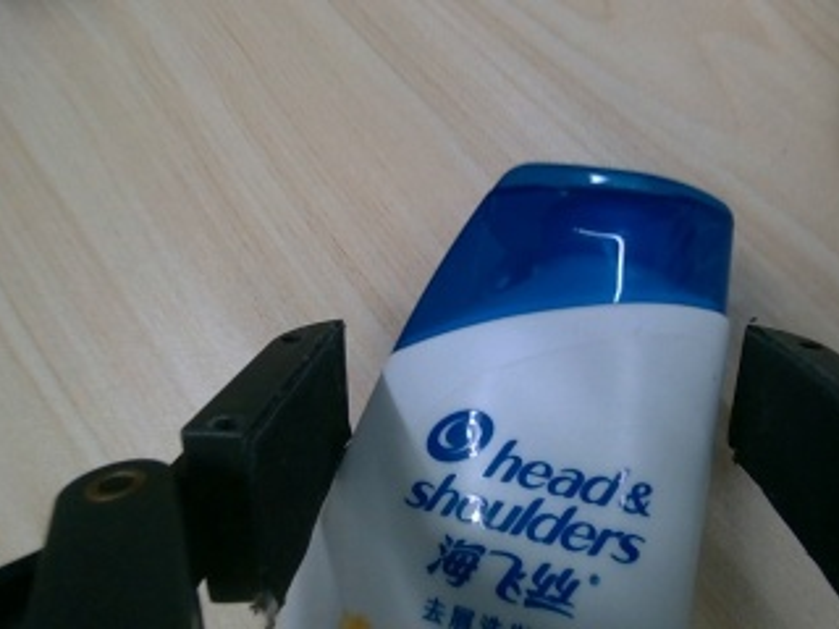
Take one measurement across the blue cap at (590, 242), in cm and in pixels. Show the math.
Real size ≈ 4.6 cm
Edge pixels: (445, 259), (729, 227)
Size in the image = sqrt((729 - 445)^2 + (259 - 227)^2) = 286 px
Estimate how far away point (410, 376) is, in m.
0.08
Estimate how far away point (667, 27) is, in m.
0.14
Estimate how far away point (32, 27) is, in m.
0.15
